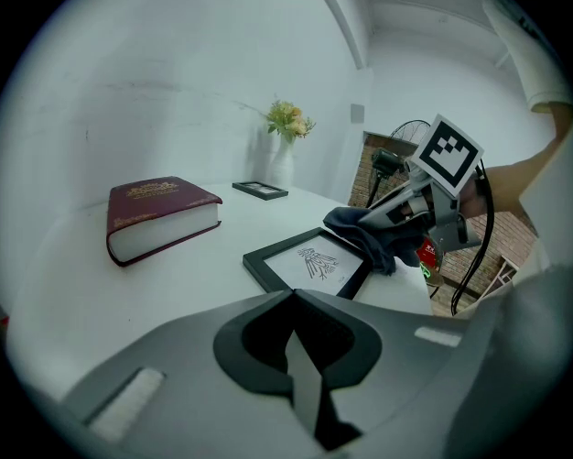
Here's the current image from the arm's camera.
The spot at pixel <292, 261> is at a depth of 165 millimeters.
In camera coordinates, the spot at pixel <350, 164> has a depth of 1467 millimeters.
Of the spot at pixel <273, 269> and the spot at pixel <292, 225>, the one in front from the camera's view is the spot at pixel <273, 269>.
As far as I can tell, the spot at pixel <414, 192> is 125 millimeters from the camera.
From the spot at pixel <273, 269> to the spot at pixel <350, 164> it is 1740 millimeters.
The spot at pixel <348, 185> is at a depth of 1597 millimeters.
As far as I can tell, the spot at pixel <354, 165> is 1500 millimeters from the camera.
